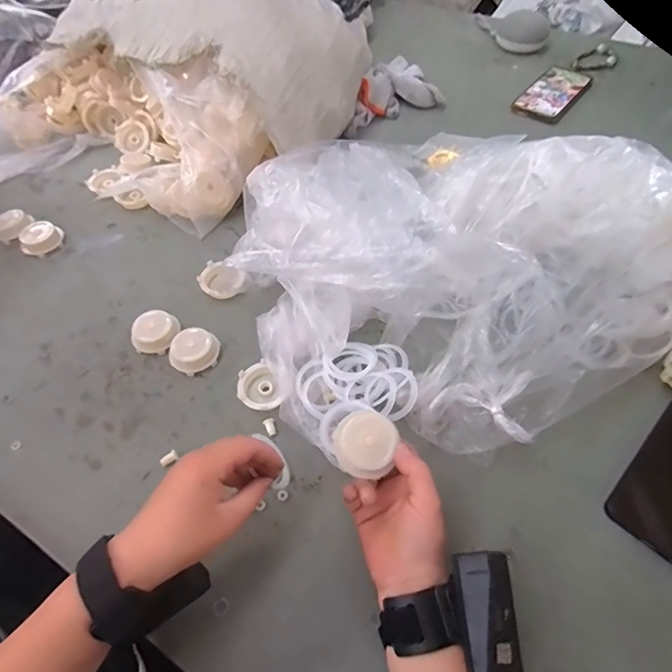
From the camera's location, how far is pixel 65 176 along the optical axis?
0.704m

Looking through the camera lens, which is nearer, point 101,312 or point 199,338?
point 199,338

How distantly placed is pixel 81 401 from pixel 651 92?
0.994 meters

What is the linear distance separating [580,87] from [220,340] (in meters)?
0.741

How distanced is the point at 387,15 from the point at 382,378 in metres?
0.918

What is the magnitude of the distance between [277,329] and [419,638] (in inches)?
11.54

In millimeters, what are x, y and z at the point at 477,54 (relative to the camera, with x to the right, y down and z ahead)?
(274, -546, 879)

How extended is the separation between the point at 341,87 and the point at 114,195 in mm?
365

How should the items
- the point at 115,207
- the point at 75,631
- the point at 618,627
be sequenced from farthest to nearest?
the point at 115,207 > the point at 618,627 > the point at 75,631

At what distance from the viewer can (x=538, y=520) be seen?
0.381 metres

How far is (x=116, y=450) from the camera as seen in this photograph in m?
0.439

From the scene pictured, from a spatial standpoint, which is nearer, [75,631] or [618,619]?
[75,631]

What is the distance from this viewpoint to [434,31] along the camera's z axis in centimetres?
93.5

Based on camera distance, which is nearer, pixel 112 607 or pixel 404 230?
pixel 112 607

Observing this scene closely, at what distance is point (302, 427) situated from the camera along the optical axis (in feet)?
1.407

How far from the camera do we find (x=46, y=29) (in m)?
0.804

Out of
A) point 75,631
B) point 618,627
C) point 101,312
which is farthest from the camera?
point 101,312

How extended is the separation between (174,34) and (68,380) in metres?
0.521

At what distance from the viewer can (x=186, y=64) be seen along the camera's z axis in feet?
2.143

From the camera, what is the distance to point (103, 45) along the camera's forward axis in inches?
28.33

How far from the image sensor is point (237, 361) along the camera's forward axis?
1.625 ft

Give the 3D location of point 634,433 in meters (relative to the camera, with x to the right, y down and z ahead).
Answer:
(0.281, 0.092, 0.421)

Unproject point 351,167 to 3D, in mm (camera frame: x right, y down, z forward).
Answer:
(16, -175, 468)
